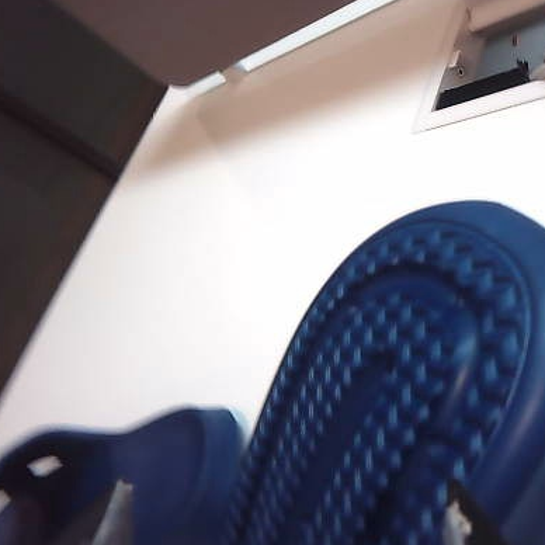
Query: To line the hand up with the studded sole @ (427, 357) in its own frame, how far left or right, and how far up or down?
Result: 0.027 meters right / 0.026 meters down
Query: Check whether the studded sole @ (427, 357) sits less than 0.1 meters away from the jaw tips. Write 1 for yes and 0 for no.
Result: 1
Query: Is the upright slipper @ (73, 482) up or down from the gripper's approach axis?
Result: down
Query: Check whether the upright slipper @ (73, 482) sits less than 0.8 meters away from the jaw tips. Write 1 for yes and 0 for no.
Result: 1
